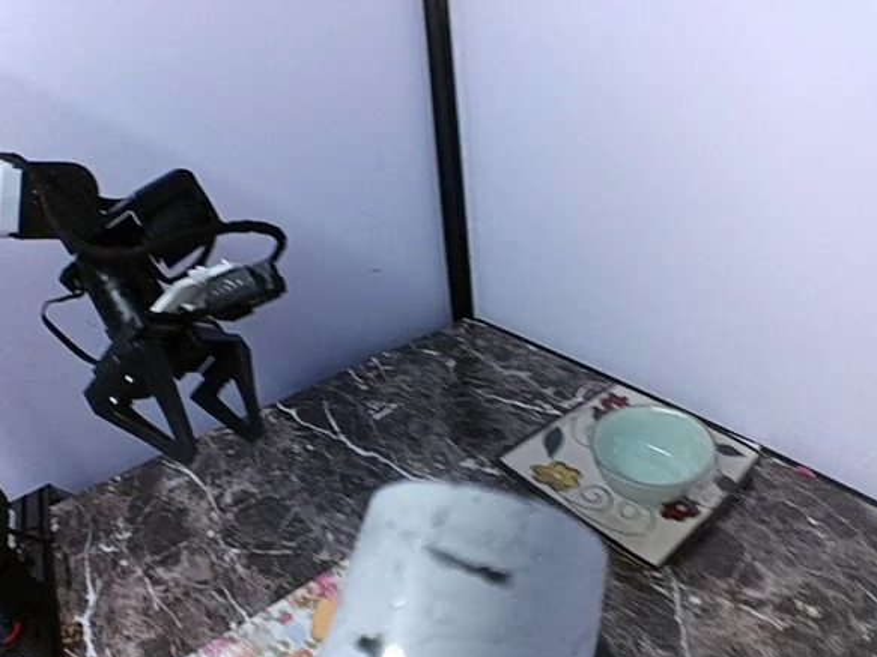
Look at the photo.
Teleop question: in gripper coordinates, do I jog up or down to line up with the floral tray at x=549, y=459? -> Go down.
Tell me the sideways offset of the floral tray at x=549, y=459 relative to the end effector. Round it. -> Approximately 0.08 meters right.
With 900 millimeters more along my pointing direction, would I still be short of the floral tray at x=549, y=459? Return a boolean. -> False
